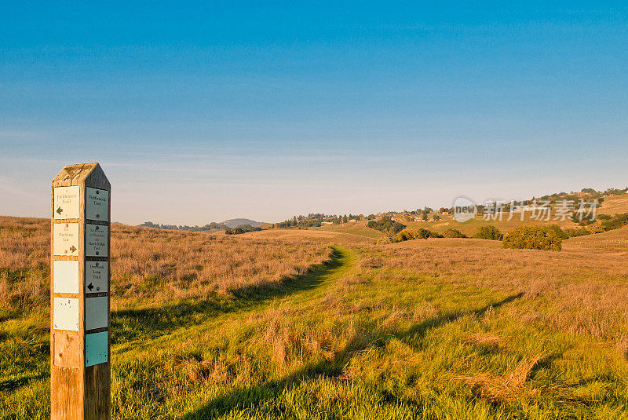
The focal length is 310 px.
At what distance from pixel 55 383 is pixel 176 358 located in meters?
2.61

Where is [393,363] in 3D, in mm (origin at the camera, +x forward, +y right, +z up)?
(4941, 1257, -2415)

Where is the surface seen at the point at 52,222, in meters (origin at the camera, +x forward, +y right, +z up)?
(2.85, -2.38, -0.11)

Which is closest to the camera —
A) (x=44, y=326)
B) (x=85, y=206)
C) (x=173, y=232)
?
(x=85, y=206)

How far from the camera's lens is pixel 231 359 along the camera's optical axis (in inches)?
205

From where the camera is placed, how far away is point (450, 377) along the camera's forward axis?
4.43m

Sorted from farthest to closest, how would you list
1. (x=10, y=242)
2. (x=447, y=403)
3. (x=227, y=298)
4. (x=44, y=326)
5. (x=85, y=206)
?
(x=10, y=242), (x=227, y=298), (x=44, y=326), (x=447, y=403), (x=85, y=206)

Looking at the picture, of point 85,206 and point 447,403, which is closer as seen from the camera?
point 85,206

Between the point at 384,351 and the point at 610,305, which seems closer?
the point at 384,351

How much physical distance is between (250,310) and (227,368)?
565 cm

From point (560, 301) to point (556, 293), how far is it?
95.2 inches

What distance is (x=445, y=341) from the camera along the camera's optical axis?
19.3 ft

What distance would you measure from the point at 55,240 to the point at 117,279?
1021 cm

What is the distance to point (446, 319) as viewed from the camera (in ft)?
26.1

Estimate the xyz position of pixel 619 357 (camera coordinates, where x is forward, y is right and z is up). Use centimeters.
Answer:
(535, 522, -252)

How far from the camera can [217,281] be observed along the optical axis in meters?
12.8

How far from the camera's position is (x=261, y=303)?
11453 millimetres

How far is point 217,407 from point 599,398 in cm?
493

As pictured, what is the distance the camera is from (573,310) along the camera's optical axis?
916 centimetres

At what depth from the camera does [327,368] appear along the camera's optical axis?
4.97m

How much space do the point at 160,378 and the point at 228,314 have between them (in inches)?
209

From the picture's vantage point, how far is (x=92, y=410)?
2895 mm

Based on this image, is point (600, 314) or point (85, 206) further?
point (600, 314)
